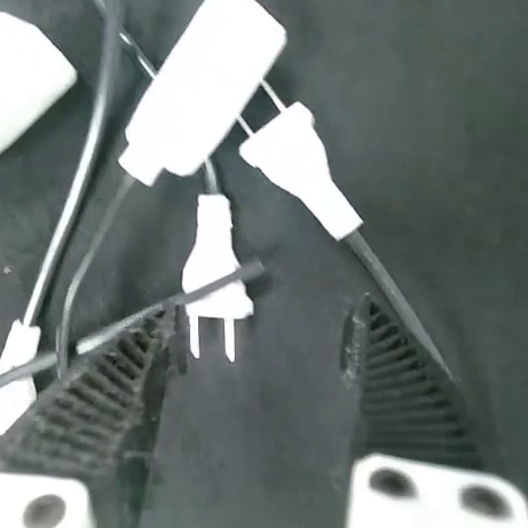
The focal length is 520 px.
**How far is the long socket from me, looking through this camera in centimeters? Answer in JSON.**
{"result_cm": 14.1}

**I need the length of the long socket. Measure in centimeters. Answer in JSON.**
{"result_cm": 5.0}

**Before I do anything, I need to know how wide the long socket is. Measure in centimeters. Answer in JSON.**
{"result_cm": 2.5}

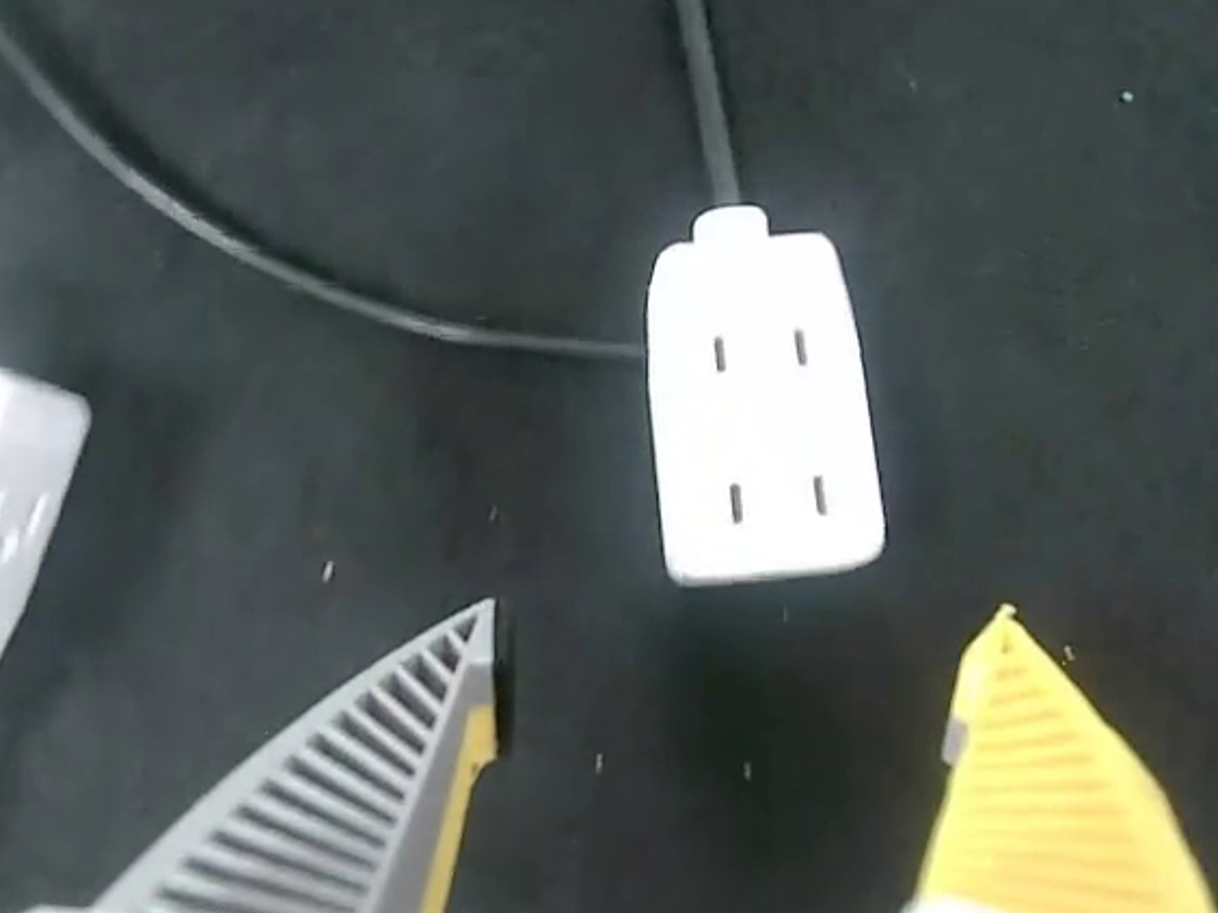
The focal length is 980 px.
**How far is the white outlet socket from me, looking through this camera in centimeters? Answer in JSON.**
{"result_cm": 14.4}

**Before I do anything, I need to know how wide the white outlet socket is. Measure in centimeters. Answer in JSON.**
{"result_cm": 3.1}

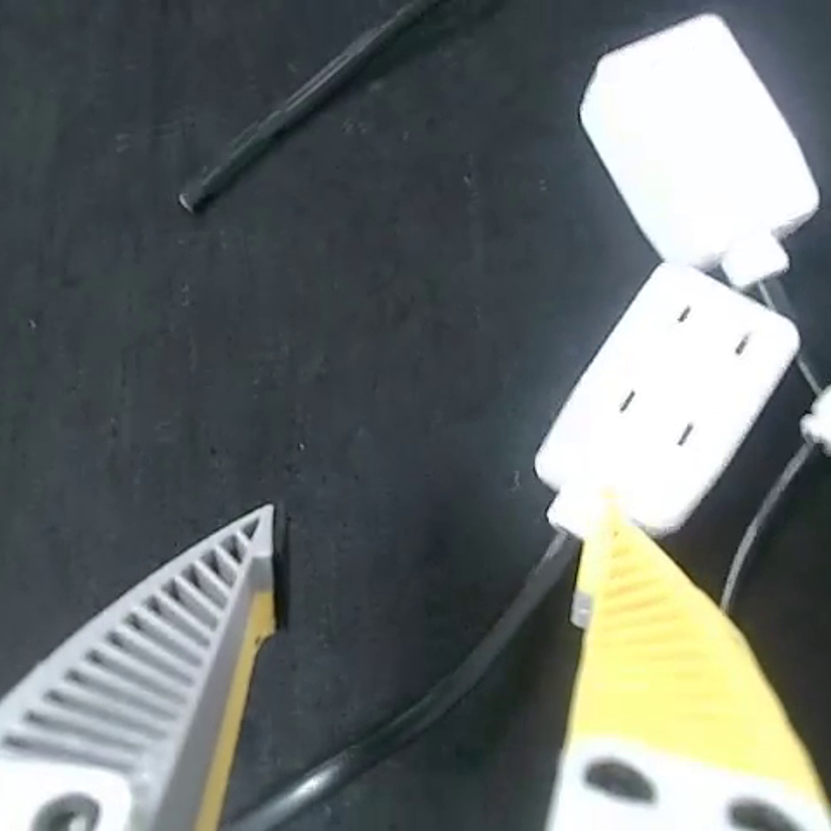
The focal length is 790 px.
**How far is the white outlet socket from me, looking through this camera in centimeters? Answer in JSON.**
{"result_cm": 15.1}

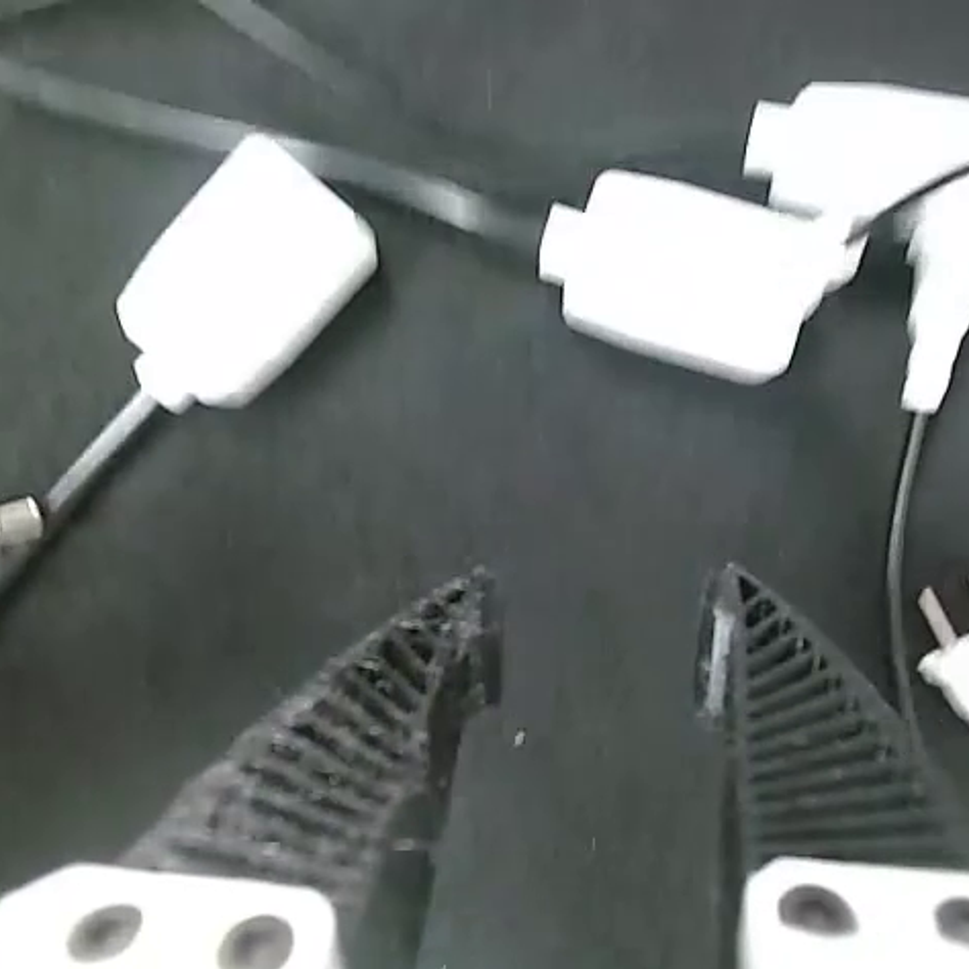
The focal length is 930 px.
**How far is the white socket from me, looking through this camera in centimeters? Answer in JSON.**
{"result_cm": 19.0}

